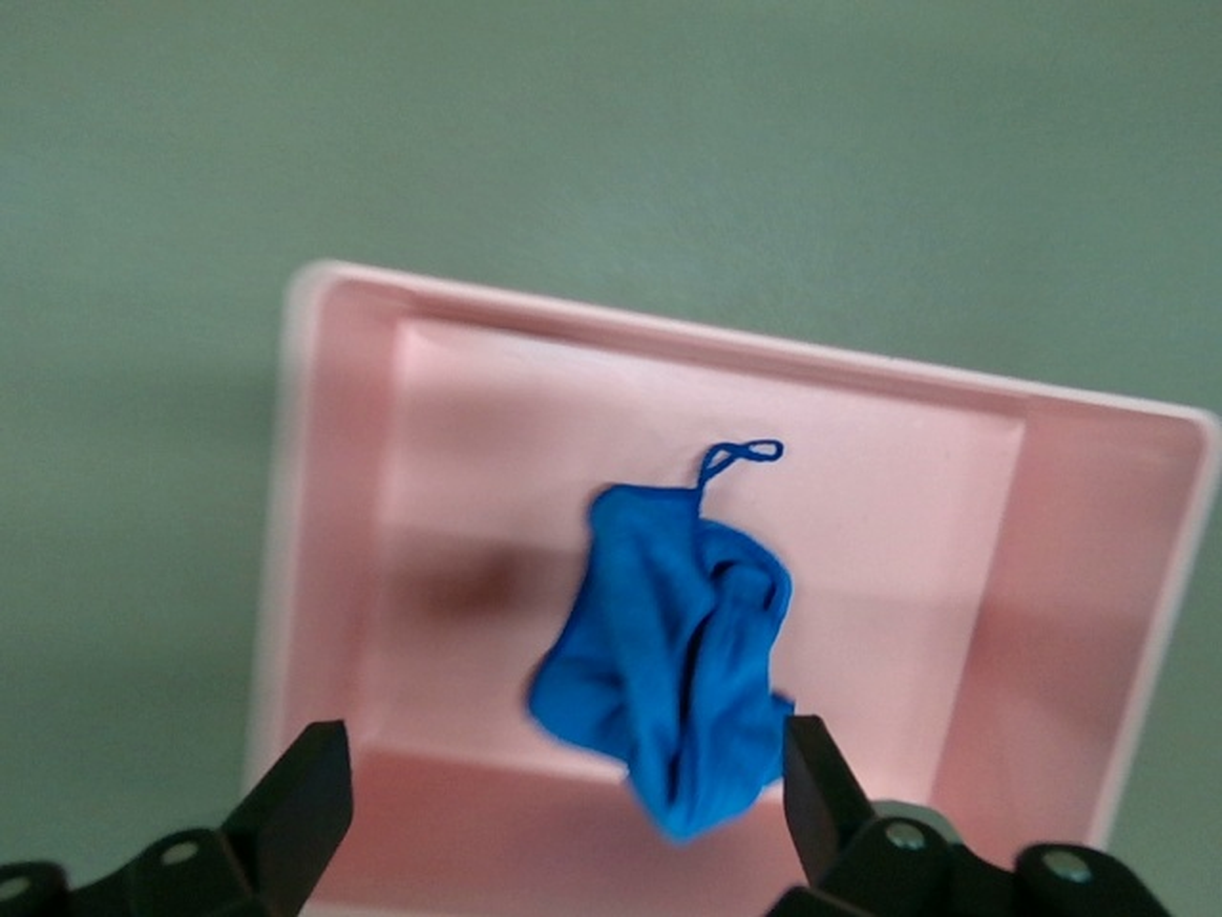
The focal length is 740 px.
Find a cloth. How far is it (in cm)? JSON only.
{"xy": [652, 679], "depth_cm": 29.8}
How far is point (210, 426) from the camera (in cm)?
34.0
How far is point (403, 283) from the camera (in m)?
0.255
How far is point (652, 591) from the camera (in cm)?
31.6
